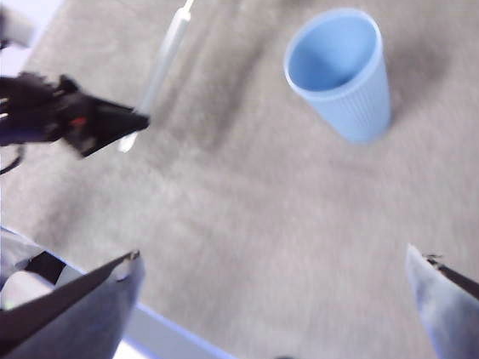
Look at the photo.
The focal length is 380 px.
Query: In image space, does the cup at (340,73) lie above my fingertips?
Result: Yes.
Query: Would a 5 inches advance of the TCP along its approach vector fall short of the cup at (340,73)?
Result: Yes.
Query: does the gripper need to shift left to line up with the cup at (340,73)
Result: No.
